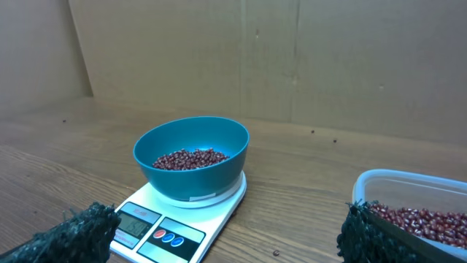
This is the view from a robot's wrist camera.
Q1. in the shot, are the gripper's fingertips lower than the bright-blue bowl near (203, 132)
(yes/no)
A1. yes

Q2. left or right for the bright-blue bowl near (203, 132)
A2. left

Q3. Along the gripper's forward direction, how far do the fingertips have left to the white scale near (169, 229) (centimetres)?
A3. 15.3 cm

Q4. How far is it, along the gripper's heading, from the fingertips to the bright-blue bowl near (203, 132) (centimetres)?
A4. 31.7 cm

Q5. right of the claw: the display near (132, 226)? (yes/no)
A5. no

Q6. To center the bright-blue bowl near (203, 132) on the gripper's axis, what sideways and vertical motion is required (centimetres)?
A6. 5.3 cm to the left / 11.1 cm down

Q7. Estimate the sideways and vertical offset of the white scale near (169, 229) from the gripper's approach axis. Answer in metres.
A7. 0.081 m to the left / 0.172 m down

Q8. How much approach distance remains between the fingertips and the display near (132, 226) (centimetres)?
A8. 16.2 cm

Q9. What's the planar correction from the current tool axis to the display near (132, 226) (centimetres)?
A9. 13.5 cm to the left / 17.8 cm down

